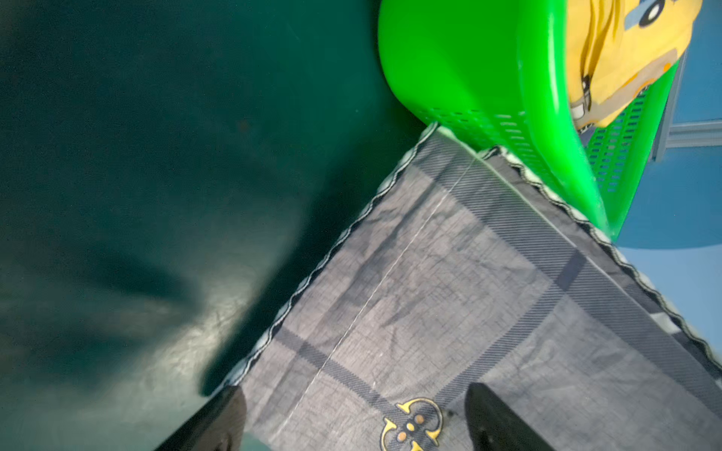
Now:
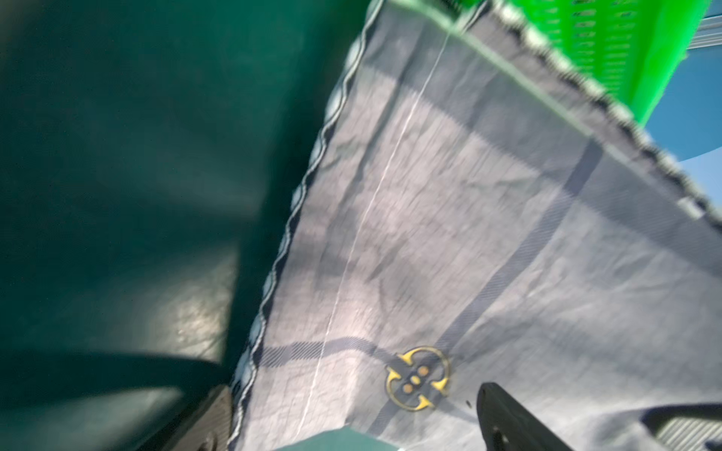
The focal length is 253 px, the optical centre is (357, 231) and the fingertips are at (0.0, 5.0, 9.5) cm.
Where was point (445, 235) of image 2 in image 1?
[456, 300]
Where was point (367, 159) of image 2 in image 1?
[402, 225]
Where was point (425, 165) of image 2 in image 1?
[447, 241]
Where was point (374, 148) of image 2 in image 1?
[409, 219]
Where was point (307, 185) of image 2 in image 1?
[352, 229]
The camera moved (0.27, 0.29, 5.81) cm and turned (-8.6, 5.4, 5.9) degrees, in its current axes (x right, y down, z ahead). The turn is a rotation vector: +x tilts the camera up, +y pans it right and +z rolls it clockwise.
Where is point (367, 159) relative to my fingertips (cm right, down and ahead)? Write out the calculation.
Same point in image 1: (402, 225)
Lens distortion: small, but non-square pixels can throw off triangulation
Depth ≈ 9.3 cm
Right of the camera ≈ 0.4 cm
Down from the camera ≈ -2.5 cm
Offset = (right, down, depth) - fingertips = (0.4, -2.5, 9.3) - (0.0, 5.0, 9.5) = (0.4, -7.5, -0.2) cm
Is that point where the fingertips would close? no
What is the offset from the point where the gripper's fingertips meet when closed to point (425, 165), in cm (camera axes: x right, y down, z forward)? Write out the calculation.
Same point in image 1: (447, 241)
Lens distortion: small, but non-square pixels can throw off triangulation
Depth ≈ 10.2 cm
Right of the camera ≈ 2.7 cm
Down from the camera ≈ -2.5 cm
Offset = (right, down, depth) - fingertips = (2.7, -2.5, 10.2) - (0.0, 5.0, 9.5) = (2.7, -7.5, 0.7) cm
Is that point where the fingertips would close? no
